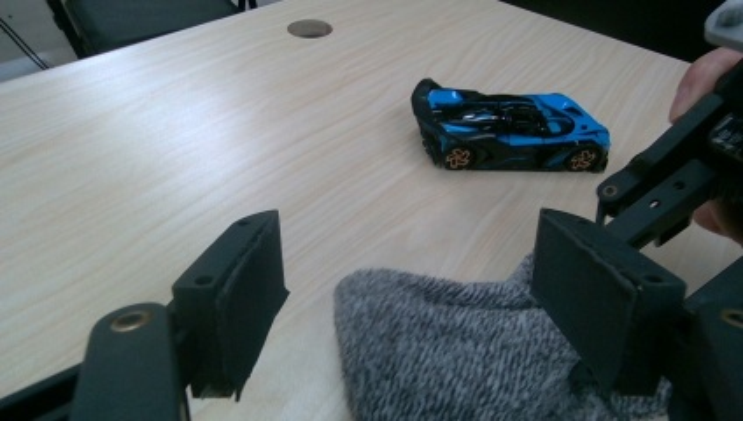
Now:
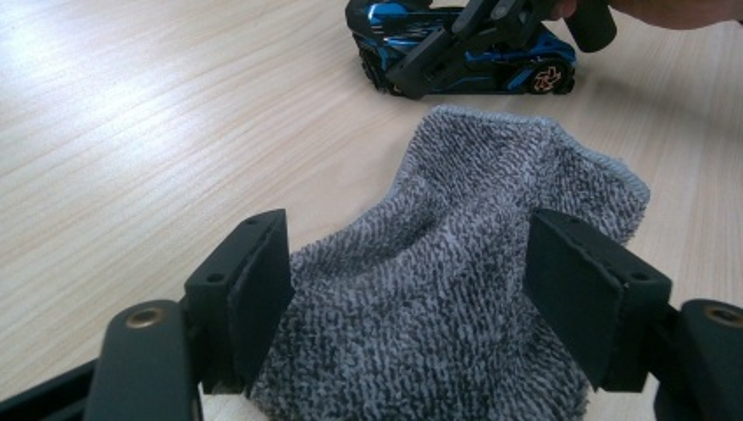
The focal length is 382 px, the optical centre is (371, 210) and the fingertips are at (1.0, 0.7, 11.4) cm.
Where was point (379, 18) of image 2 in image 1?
[439, 107]
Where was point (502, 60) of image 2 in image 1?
[542, 145]
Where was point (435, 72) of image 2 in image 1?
[485, 155]
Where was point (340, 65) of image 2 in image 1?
[406, 139]
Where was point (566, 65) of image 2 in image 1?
[600, 149]
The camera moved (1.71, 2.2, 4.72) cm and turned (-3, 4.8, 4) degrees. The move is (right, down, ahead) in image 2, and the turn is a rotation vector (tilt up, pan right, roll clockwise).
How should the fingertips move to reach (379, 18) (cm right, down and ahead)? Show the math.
In image 1: (439, 107)
Lens distortion: small
With the camera's turn undone = (439, 107) rotated by (3, -4.8, -4) degrees = (399, 83)
Shift in y = 83 - 18 = 65 px
Pixels from centre = 83 - 210 = -127 px
Depth = (focal length × move down - pixels from centre × move ahead) / shift = (382 × 2.2 - (-127) × 4.72) / 65 = (840.4 - (-599.44)) / 65 = 1439.84 / 65 = 22.2 cm
Right of the camera ≈ 0.4 cm
Down from the camera ≈ -11.3 cm
From the fingertips = (right, down, depth) - fingertips = (0.4, -11.3, 22.2) - (1.0, 0.7, 11.4) = (-0.6, -12.0, 10.8) cm
Would the fingertips close on that exact spot? no
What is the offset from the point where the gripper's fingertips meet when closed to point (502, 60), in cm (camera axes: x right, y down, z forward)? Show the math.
In image 1: (542, 145)
Lens distortion: small
With the camera's turn undone = (542, 145) rotated by (3, -4.8, -4) degrees = (501, 116)
Shift in y = 116 - 60 = 56 px
Pixels from centre = 116 - 210 = -94 px
Depth = (focal length × move down - pixels from centre × move ahead) / shift = (382 × 2.2 - (-94) × 4.72) / 56 = (840.4 - (-443.68)) / 56 = 1284.08 / 56 = 22.9 cm
Right of the camera = (x - centre x) × depth / focal length = (502 - 371) × 22.9 / 382 = 7.9 cm
Down from the camera = (y - centre y) × depth / focal length = (60 - 210) × 22.9 / 382 = -9.0 cm
From the fingertips = (right, down, depth) - fingertips = (7.9, -9.0, 22.9) - (1.0, 0.7, 11.4) = (6.9, -9.7, 11.5) cm
Would the fingertips close on that exact spot? no
